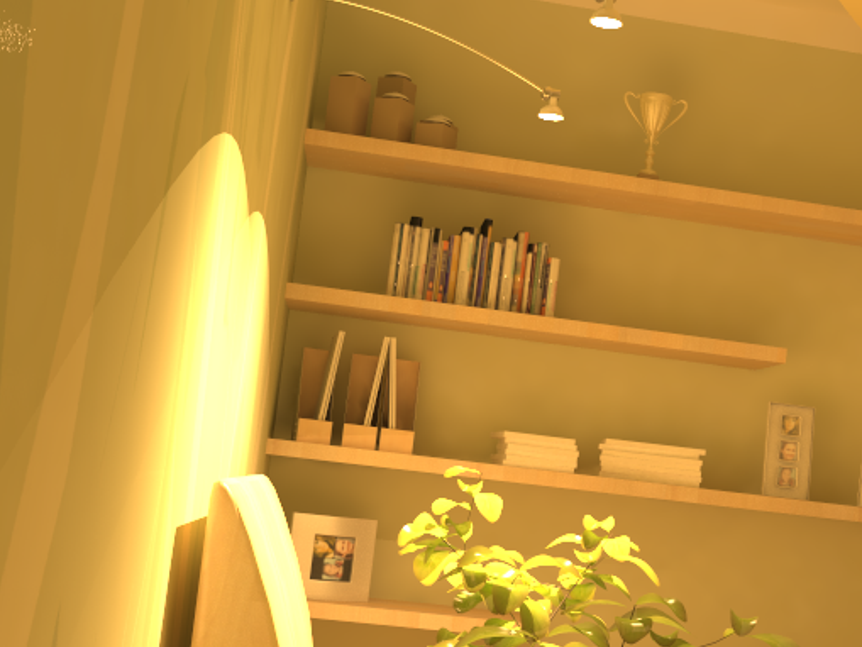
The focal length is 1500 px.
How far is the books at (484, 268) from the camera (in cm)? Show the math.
Edge pixels: (487, 218), (480, 307)
Real span: about 24.2 cm
Span in the image = sqrt((487 - 480)^2 + (307 - 218)^2) = 89 px
Depth = focal length * real span / span in the image = 1500 * 24.2 / 89 = 407.9 cm
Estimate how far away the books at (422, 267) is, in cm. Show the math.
Edge pixels: (428, 227), (417, 298)
Real span: about 19.4 cm
Span in the image = sqrt((428 - 417)^2 + (298 - 227)^2) = 72 px
Depth = focal length * real span / span in the image = 1500 * 19.4 / 72 = 404.2 cm
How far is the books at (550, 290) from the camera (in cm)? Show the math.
Edge pixels: (554, 257), (547, 316)
Real span: about 16.1 cm
Span in the image = sqrt((554 - 547)^2 + (316 - 257)^2) = 59 px
Depth = focal length * real span / span in the image = 1500 * 16.1 / 59 = 409.3 cm
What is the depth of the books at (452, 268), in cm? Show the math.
Edge pixels: (458, 233), (449, 303)
Real span: about 18.9 cm
Span in the image = sqrt((458 - 449)^2 + (303 - 233)^2) = 71 px
Depth = focal length * real span / span in the image = 1500 * 18.9 / 71 = 399.3 cm
